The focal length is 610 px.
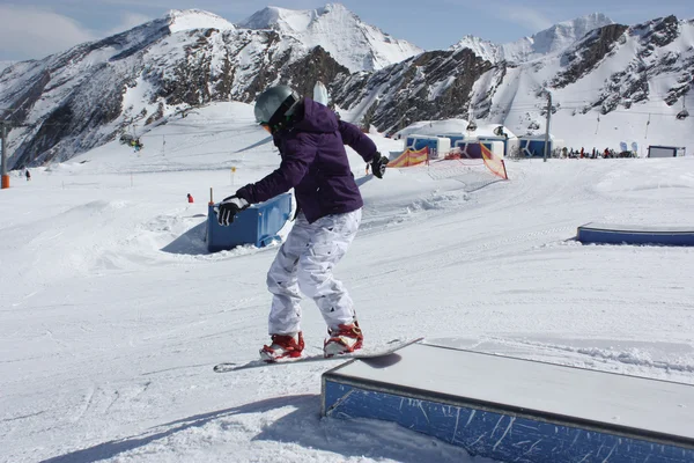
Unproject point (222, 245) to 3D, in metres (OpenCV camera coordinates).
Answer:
(-3.39, 0.39, 16.58)

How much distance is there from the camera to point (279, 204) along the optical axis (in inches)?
711

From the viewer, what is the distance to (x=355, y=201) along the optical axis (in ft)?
14.4

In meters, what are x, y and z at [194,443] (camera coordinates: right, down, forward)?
(-0.78, 1.08, 3.10)

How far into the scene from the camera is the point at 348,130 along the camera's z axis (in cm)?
464

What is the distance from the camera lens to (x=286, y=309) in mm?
4441

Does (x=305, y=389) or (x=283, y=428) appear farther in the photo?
(x=305, y=389)

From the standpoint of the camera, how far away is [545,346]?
15.0 ft

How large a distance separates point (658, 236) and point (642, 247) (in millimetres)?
329

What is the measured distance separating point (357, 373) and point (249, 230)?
538 inches

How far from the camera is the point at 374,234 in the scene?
52.4 ft

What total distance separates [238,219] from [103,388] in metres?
11.5

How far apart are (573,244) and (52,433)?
7.95 meters

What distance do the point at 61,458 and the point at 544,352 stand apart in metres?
3.25

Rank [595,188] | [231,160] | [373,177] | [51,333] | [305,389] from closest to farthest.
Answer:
[305,389]
[51,333]
[595,188]
[373,177]
[231,160]

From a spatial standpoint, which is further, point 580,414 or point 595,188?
point 595,188

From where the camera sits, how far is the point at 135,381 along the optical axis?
16.7ft

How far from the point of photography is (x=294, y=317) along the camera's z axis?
446cm

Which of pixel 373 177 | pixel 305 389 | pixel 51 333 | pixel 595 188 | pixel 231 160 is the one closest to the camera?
pixel 305 389

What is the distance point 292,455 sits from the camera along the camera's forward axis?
284cm

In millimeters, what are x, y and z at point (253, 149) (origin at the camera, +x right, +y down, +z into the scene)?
(-7514, -6581, 49062)

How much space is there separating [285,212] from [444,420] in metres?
16.1

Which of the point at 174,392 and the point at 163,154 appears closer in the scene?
the point at 174,392
